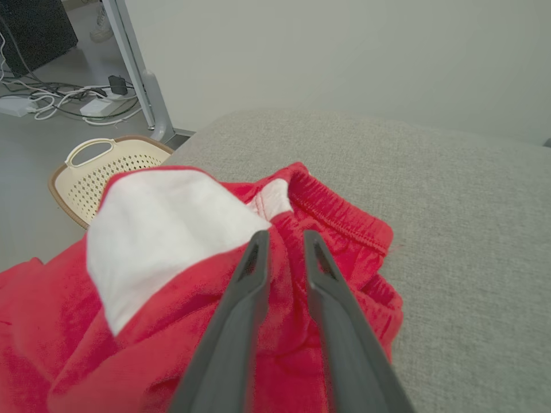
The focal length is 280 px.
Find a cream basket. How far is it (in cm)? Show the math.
Position in the image: (97, 166)
Edges: (59, 206), (140, 136)
Apparent size = sqrt((140 - 59)^2 + (206 - 136)^2) = 107 px
True size ≈ 23.7 cm
Depth = focal length * true size / apparent size = 280 * 23.7 / 107 = 62.0 cm
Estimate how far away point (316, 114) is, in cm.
33.1
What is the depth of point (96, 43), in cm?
150.4
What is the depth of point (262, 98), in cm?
66.8
